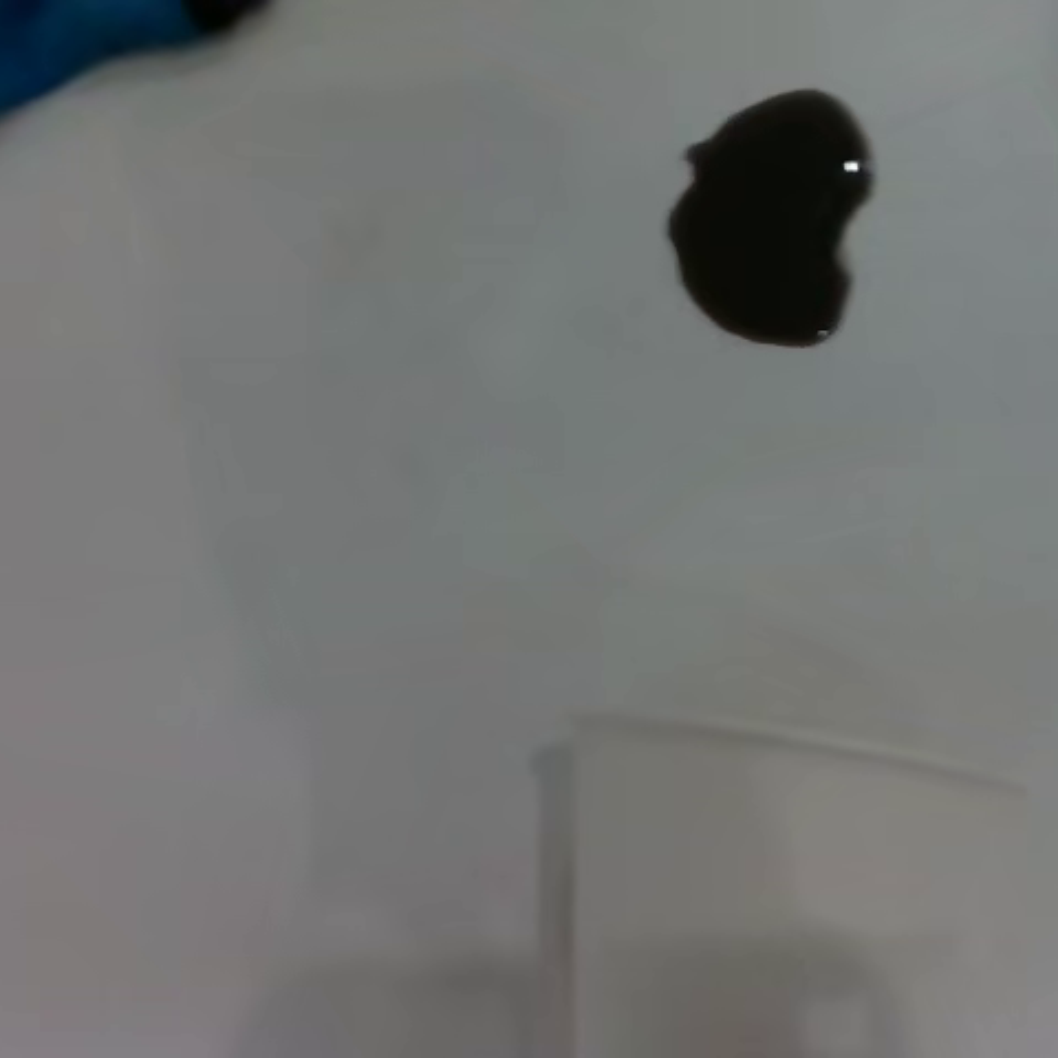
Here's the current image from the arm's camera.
Question: Which object lies further away from the lens, the stain or the rag?
Answer: the rag

Question: From this photo, how wide is the stain?
Answer: 3.5 cm

